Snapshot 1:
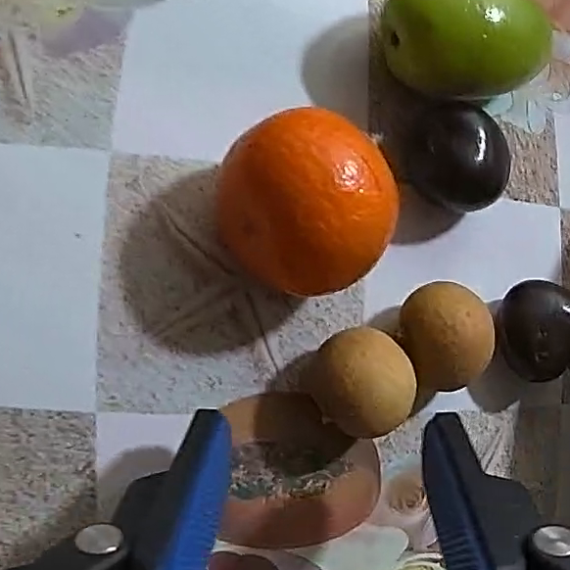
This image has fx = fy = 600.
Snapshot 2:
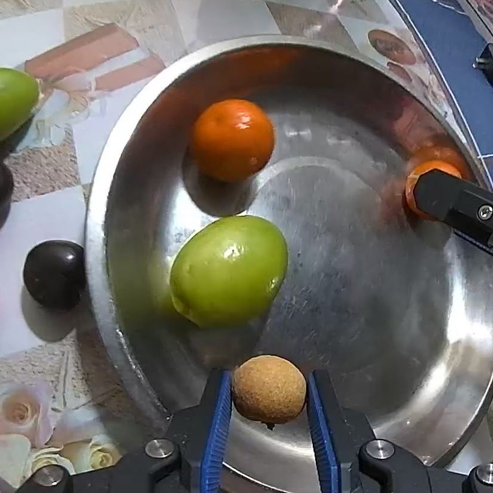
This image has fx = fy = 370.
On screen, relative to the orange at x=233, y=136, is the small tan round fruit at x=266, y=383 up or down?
Down.

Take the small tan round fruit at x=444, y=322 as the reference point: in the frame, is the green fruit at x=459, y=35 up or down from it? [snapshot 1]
Up.

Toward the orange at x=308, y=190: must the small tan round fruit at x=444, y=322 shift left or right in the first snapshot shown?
Left.

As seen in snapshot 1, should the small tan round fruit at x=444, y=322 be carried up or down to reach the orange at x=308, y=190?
Up.

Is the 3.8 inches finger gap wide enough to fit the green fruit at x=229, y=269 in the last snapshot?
Yes.

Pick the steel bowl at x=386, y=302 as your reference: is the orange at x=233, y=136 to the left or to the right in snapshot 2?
Left.

